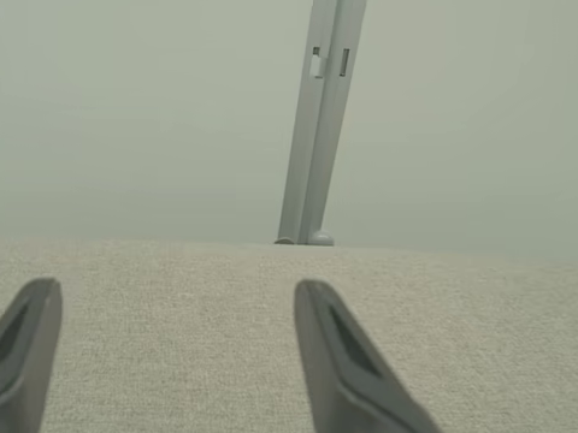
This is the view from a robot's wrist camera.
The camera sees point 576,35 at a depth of 891 millimetres.
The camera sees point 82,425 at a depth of 274 millimetres.
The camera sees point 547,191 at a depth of 970 millimetres.
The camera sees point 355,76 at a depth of 835 millimetres.
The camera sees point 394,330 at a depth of 408 millimetres.
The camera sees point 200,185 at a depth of 822 millimetres.
